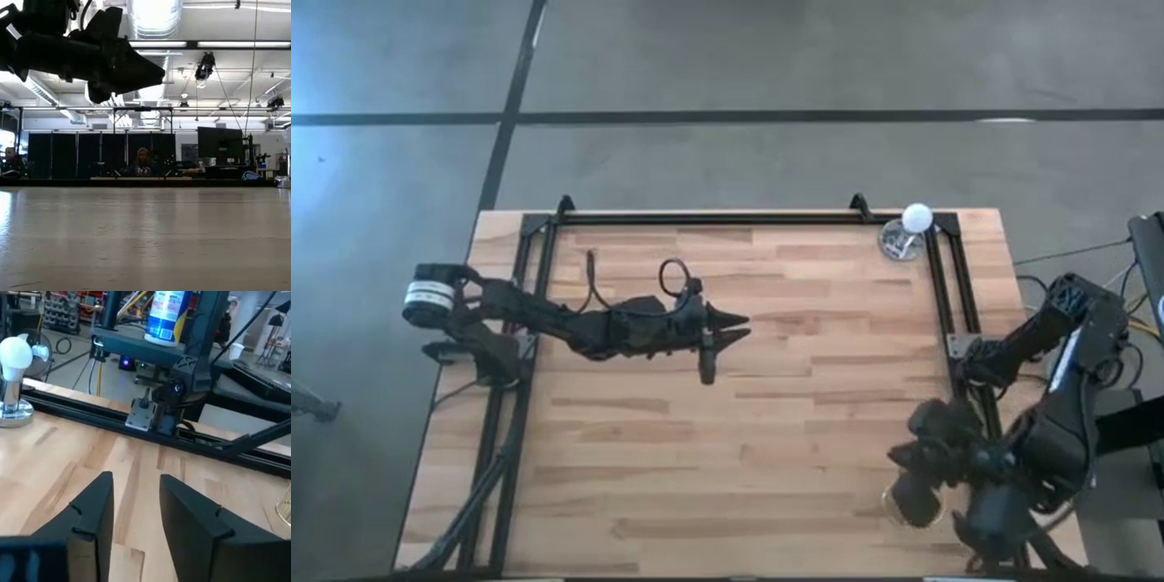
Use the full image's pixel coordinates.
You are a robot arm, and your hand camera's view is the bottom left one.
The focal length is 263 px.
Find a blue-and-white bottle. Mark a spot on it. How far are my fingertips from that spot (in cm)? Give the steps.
Where the fingertips would meet: pixel (140, 484), depth ≈ 11.0 cm
Blue-and-white bottle: pixel (171, 313), depth ≈ 74.5 cm
Ahead = object depth - fingertip depth = 74.5 - 11.0 = 63.5 cm
Right of the fingertips ≈ 14.9 cm
Down from the fingertips ≈ -37.6 cm
Total distance = sqrt(ahead^2 + right^2 + down^2) = sqrt(63.5^2 + 14.9^2 + (-37.6)^2) = 75.3 cm
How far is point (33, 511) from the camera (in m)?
0.33
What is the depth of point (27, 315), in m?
3.50
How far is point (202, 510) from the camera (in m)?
0.07
